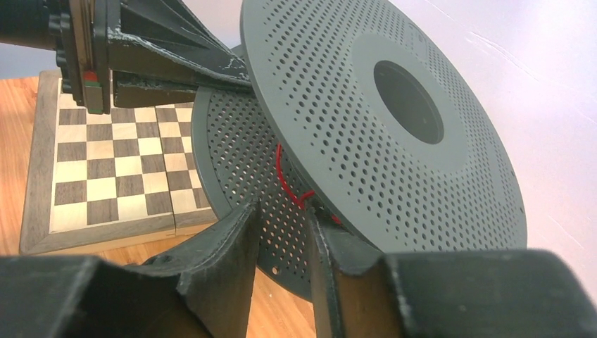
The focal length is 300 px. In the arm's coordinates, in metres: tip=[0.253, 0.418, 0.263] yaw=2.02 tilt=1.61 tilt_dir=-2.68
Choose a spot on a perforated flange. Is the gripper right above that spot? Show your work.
Perforated flange: at (235, 141)
Spot straight below the gripper: (283, 203)
Error right in the picture ≈ -0.029 m
Error up in the picture ≈ 0.030 m
Picture right, in the arm's axes = (cos(yaw), sin(yaw)) = (cos(2.02), sin(2.02)) = (-0.434, 0.901)
Picture up, in the arm's axes = (-sin(yaw), cos(yaw)) = (-0.901, -0.434)
Move = error right × picture right + error up × picture up = -0.029 × (-0.434, 0.901) + 0.030 × (-0.901, -0.434) = (-0.014, -0.039) m
New position = tip + move = (0.253, 0.418) + (-0.014, -0.039) = (0.239, 0.379) m
Length of the move = √((-0.014)² + (-0.039)²) = 0.041 m
Lined up (within 0.02 m)? 0.041 ≥ 0.02, so no
